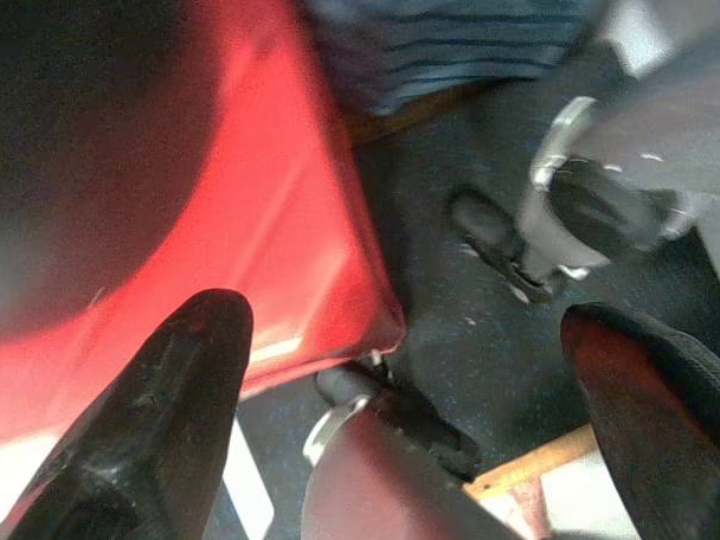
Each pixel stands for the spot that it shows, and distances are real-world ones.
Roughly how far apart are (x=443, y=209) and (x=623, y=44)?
334 millimetres

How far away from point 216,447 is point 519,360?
63.8 centimetres

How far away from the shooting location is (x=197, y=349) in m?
0.071

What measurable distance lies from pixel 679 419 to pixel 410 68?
1.552ft

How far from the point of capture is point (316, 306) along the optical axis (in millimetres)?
244

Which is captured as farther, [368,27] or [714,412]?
[368,27]

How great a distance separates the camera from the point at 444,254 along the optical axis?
26.14 inches

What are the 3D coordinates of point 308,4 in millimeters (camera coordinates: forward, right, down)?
(361, -39, -201)

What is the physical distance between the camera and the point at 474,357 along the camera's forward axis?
66.1 cm

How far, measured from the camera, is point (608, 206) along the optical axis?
290mm

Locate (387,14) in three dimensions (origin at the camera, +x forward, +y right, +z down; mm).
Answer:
(381, 22, -203)

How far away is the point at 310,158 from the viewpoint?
0.807 feet

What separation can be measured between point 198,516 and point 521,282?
23.62 inches

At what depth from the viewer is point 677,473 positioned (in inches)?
2.62

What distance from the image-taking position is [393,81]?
51.2 cm

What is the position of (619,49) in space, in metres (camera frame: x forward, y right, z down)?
(0.671, 0.367, -0.313)

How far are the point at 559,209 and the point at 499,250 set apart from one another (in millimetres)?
287

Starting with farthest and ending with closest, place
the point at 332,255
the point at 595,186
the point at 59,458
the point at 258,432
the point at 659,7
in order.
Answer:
1. the point at 258,432
2. the point at 659,7
3. the point at 595,186
4. the point at 332,255
5. the point at 59,458

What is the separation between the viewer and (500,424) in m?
0.666

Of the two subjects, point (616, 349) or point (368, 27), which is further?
point (368, 27)

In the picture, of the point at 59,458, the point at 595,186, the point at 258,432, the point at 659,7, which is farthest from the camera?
the point at 258,432

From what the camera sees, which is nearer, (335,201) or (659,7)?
(335,201)

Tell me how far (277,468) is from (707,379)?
65.4 cm
